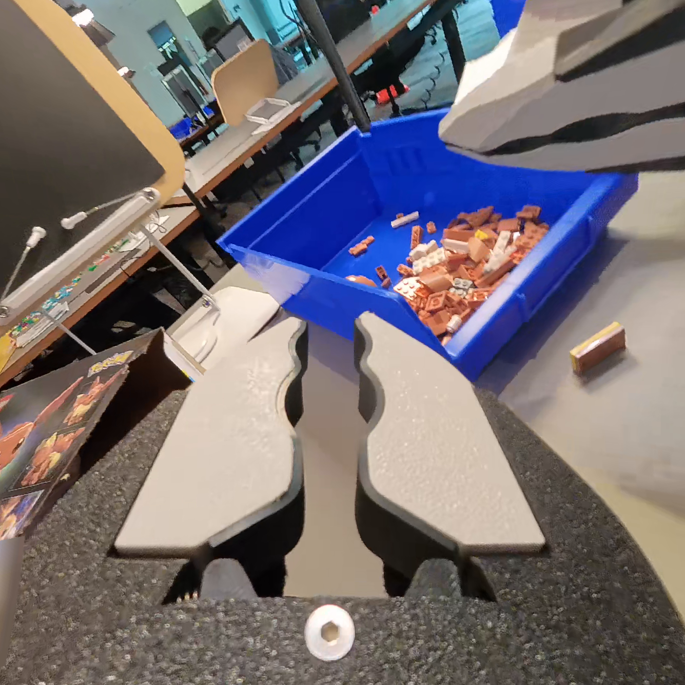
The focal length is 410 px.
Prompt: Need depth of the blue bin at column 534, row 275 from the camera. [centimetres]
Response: 25.9 centimetres.

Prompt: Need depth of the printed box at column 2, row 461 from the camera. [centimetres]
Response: 36.0 centimetres.

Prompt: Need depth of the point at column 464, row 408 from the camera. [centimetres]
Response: 8.9 centimetres.

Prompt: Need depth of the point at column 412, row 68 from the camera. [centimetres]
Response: 399.3 centimetres.

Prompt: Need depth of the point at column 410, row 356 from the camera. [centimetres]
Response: 10.6 centimetres.

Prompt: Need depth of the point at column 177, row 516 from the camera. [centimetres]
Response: 6.6 centimetres.

